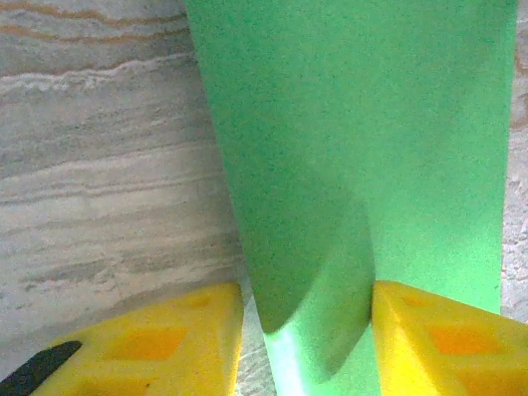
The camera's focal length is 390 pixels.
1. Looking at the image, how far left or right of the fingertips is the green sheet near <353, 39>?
Right: 0.9 cm.
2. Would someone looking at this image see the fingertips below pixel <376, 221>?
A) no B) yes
B)
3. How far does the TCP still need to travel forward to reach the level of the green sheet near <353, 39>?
1.3 cm.
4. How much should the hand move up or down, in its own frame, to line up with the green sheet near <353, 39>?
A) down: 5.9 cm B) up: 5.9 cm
B)
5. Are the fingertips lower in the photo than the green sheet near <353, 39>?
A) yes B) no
A)
